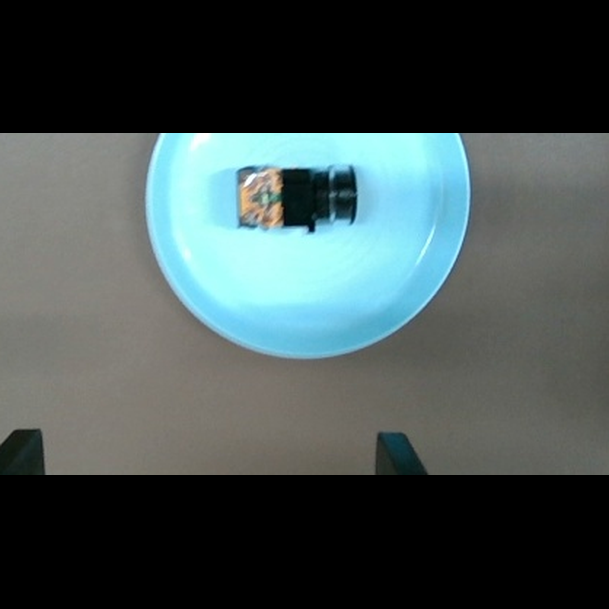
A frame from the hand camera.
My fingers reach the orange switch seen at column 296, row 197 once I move 0.04 meters right, 0.08 meters up and 0.16 meters forward.
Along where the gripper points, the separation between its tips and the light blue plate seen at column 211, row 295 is 0.18 meters.
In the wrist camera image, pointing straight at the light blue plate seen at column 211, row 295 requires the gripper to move up.
